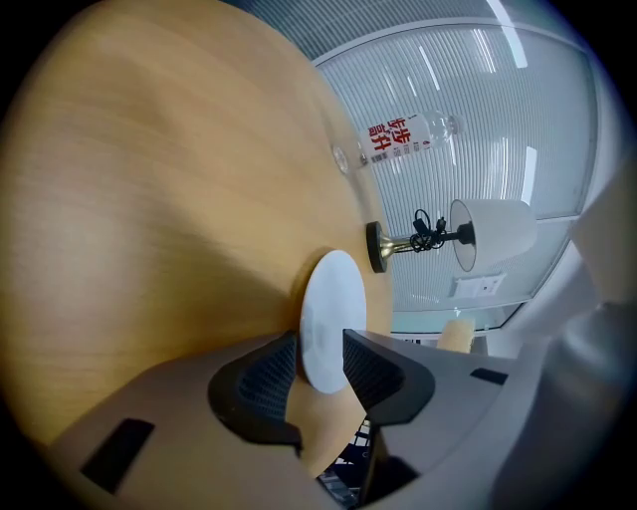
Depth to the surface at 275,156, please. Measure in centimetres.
Roughly 11 cm
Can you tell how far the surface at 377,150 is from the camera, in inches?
Roughly 8 in
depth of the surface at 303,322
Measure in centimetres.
Roughly 10 cm
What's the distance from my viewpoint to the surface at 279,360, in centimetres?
Roughly 7 cm
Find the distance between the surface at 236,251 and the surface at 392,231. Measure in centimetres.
Roughly 100 cm
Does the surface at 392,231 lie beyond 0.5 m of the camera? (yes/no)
Yes
